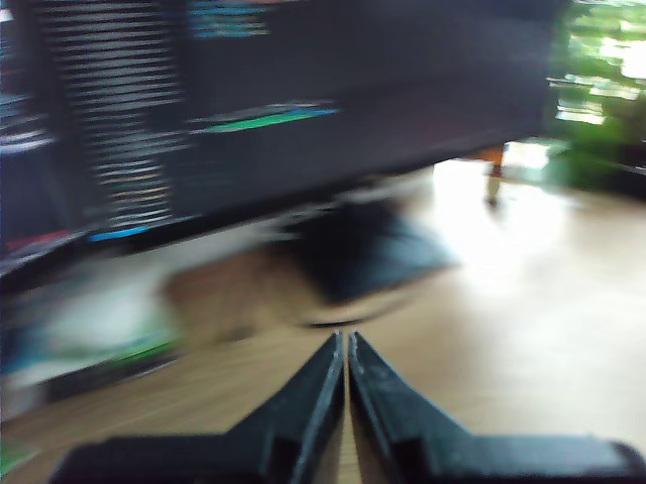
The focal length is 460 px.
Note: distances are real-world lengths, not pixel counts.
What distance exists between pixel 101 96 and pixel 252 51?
4.85 inches

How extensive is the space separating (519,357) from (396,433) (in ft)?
1.262

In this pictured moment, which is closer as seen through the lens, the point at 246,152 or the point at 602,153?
the point at 246,152

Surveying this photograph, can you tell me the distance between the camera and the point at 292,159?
43.8 centimetres

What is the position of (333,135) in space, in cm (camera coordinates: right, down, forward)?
(0.4, -11.0, 44.8)

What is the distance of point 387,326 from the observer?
46.2cm

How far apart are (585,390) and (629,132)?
0.434m

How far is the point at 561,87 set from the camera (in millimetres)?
576

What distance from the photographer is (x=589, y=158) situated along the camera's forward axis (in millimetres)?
663

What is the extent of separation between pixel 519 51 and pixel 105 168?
1.475 ft

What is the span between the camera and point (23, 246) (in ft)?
1.135

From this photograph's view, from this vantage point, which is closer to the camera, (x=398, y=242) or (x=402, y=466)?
(x=402, y=466)

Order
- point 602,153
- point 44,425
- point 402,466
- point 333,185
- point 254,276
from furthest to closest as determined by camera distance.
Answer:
point 602,153 > point 254,276 > point 333,185 > point 44,425 > point 402,466

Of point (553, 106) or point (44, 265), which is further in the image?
point (553, 106)

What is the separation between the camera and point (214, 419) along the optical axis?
376 millimetres

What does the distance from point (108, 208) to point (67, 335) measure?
0.112 m

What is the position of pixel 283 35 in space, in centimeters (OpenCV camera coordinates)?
(-3.9, -17.9, 38.7)

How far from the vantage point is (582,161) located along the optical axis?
66.5cm

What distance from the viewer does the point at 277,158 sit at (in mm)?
430

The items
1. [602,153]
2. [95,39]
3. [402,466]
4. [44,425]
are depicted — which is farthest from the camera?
[602,153]

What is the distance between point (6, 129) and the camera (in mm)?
322

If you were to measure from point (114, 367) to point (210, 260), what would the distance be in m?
0.193

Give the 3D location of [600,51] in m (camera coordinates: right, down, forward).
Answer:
(0.359, -0.260, 0.609)
